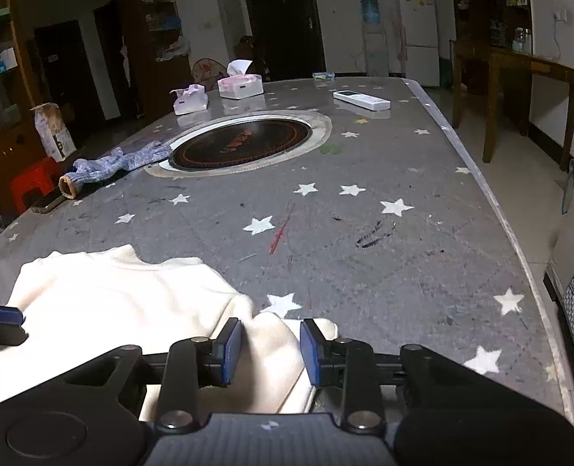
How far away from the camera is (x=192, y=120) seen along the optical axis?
0.688 meters

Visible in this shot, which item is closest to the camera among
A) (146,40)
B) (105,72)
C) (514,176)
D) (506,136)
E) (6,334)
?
(6,334)

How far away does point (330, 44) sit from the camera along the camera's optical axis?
4080 mm

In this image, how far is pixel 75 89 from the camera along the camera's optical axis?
11.579ft

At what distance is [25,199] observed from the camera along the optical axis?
1.503m

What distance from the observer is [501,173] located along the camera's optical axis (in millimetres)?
1693

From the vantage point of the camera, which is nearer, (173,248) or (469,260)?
(469,260)

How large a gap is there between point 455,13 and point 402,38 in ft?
3.277

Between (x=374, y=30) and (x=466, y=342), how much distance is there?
188.63 inches

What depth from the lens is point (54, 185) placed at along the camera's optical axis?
5.203ft

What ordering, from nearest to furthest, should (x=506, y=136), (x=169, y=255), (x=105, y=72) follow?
1. (x=169, y=255)
2. (x=506, y=136)
3. (x=105, y=72)

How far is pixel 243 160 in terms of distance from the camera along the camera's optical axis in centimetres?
43.0

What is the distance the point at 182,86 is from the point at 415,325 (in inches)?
167.27

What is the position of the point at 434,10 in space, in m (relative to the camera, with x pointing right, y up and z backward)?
(1.988, 2.962, -3.120)

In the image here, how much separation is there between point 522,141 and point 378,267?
2868 millimetres

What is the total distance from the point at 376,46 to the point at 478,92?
1583 millimetres

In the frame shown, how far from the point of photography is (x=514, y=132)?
90.39 inches

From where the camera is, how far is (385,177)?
0.331 meters

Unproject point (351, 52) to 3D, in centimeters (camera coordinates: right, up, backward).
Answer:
(96.6, 265.8, -410.0)

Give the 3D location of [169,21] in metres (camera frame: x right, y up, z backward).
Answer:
(-1.457, 2.753, -3.239)

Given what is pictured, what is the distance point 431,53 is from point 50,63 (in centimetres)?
515.3

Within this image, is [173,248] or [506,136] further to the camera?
[506,136]

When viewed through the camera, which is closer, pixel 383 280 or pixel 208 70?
pixel 383 280
